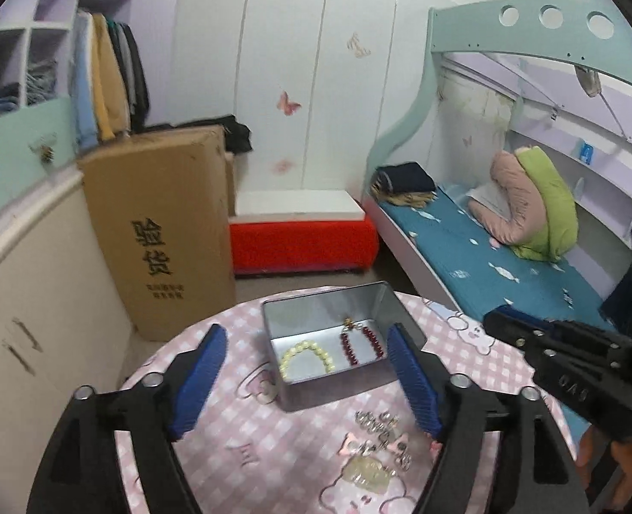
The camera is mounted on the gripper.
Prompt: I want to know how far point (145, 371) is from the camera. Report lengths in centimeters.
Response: 24 centimeters

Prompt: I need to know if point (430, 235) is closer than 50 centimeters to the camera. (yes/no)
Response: no

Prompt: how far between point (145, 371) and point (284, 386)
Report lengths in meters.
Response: 0.17 meters

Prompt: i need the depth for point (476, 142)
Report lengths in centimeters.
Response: 153 centimeters

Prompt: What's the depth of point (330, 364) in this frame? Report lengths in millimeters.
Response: 274 millimeters

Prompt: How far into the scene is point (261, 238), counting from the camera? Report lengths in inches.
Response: 49 inches

